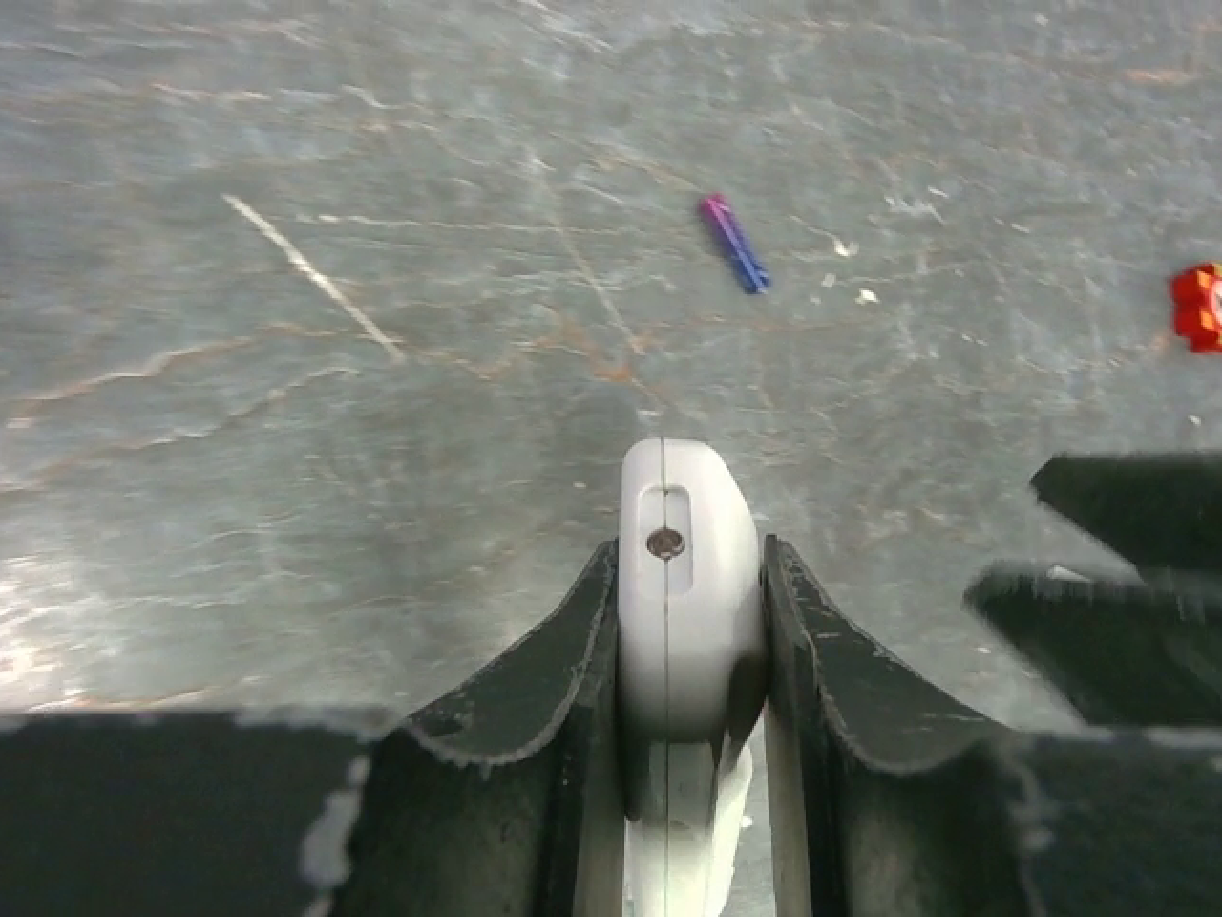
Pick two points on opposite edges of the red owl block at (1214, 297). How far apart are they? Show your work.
Actual span ≈ 5.6 cm
Edge pixels: (1211, 263), (1220, 352)
Span in pixels = √((1220 − 1211)² + (352 − 263)²) = 89 px
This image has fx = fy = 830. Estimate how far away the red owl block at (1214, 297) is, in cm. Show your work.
Distance from the camera = focal length × actual span / span in pixels = 830 × 5.6 / 89 = 52.2 cm
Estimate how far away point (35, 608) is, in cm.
22.1
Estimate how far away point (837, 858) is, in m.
0.069
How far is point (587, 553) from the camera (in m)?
0.302
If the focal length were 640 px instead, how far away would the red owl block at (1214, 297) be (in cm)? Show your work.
Distance from the camera = focal length × actual span / span in pixels = 640 × 5.6 / 89 = 40.3 cm
